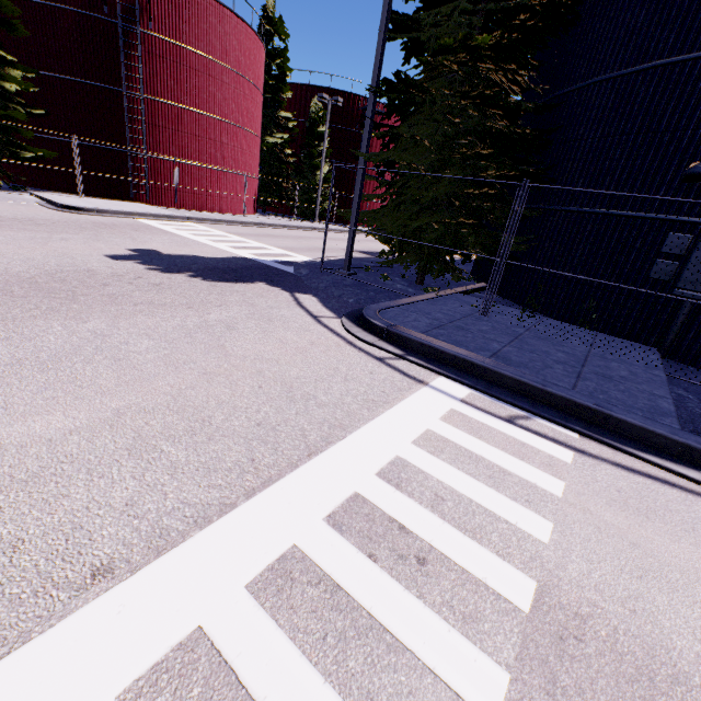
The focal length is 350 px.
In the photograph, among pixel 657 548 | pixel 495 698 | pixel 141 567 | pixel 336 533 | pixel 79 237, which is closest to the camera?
pixel 495 698

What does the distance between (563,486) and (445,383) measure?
6.81ft

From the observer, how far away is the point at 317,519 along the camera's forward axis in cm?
265

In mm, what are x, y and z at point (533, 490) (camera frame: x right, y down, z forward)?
(1753, 1335, 3350)

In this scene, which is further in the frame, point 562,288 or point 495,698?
point 562,288

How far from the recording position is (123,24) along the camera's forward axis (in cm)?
1916

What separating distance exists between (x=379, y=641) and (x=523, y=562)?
1.28m

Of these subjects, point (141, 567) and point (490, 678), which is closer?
point (490, 678)

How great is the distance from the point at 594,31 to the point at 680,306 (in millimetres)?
7675

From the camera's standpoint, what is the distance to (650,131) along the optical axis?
8.02 m

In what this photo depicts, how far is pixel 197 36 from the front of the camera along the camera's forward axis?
2123cm

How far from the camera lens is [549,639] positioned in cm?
212

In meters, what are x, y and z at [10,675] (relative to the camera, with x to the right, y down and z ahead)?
(-1.56, 1.49, 1.60)

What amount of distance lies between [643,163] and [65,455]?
11760mm

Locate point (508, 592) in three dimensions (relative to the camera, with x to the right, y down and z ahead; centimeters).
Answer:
(107, 163, 236)

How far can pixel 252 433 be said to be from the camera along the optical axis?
3.46 meters

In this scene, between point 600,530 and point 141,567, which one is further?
point 600,530

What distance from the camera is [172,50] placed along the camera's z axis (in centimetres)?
2067

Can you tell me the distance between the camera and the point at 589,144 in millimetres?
9234

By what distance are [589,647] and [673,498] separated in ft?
7.74

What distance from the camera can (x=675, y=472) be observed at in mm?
3955

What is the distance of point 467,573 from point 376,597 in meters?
0.70

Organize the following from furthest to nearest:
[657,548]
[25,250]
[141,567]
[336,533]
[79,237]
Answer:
[79,237], [25,250], [657,548], [336,533], [141,567]
